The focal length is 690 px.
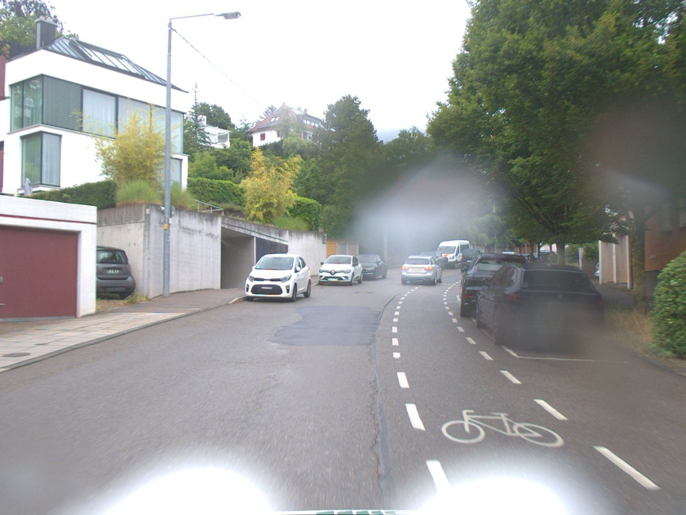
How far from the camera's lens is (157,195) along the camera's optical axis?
2605 centimetres

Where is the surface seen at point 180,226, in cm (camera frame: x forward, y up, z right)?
(2366, 100, -558)

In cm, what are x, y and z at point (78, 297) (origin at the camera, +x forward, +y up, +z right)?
(1741, -96, -668)

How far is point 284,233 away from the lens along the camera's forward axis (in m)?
37.7

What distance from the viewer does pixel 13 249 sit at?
52.7 feet

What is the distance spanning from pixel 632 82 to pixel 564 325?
4.18 meters

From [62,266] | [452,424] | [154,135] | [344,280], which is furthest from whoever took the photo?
[344,280]

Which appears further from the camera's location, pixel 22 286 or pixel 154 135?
pixel 154 135

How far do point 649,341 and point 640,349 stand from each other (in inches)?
14.4

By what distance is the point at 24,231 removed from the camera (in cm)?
1628

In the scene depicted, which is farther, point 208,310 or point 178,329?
point 208,310

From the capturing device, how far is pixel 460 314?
19234mm

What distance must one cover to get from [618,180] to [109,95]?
107 ft

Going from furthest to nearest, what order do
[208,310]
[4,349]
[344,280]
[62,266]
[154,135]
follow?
1. [344,280]
2. [154,135]
3. [208,310]
4. [62,266]
5. [4,349]

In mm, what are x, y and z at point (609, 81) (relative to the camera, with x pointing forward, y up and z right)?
(12317, 2971, 4730)

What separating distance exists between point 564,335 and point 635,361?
3.88ft

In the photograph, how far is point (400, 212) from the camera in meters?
70.7

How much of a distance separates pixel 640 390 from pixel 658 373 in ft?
6.10

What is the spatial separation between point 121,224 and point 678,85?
16.5m

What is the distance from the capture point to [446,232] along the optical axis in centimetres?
7179

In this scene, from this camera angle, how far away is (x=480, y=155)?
20143mm

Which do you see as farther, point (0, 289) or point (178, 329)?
point (0, 289)

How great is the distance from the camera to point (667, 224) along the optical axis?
2267 centimetres
